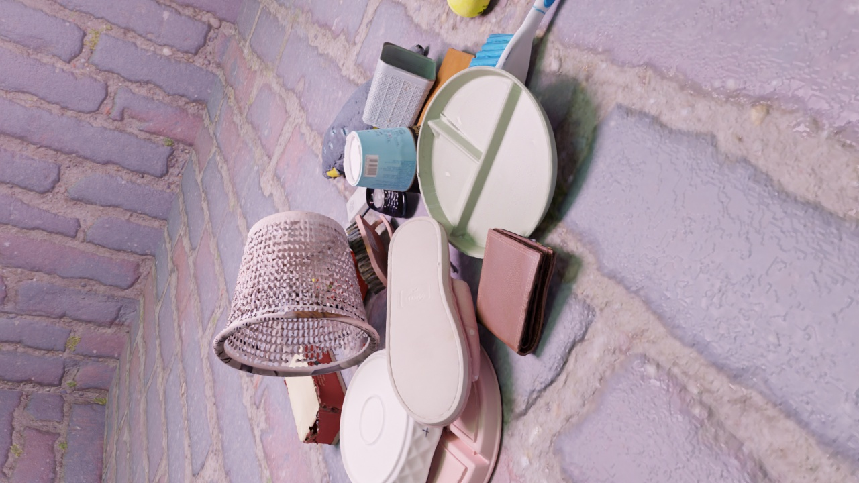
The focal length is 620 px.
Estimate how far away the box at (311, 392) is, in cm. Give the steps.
Edges: (307, 345), (331, 445)
Actual span ≈ 17.1 cm
Span in the image = √((331 - 307)² + (445 - 345)²) = 103 px
Distance = focal length × actual span / span in the image = 620 × 17.1 / 103 = 102.9 cm
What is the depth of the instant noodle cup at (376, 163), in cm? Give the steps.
Edges: (343, 159), (416, 159)
Actual span ≈ 10.8 cm
Span in the image = 416 - 343 = 73 px
Distance = focal length × actual span / span in the image = 620 × 10.8 / 73 = 91.7 cm
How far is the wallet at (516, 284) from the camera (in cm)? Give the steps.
Edges: (525, 237), (505, 344)
Actual span ≈ 12.3 cm
Span in the image = √((525 - 505)² + (344 - 237)²) = 109 px
Distance = focal length × actual span / span in the image = 620 × 12.3 / 109 = 70.0 cm
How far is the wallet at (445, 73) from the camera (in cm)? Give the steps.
Edges: (462, 51), (419, 124)
Actual span ≈ 12.7 cm
Span in the image = √((462 - 419)² + (124 - 51)²) = 85 px
Distance = focal length × actual span / span in the image = 620 × 12.7 / 85 = 92.6 cm
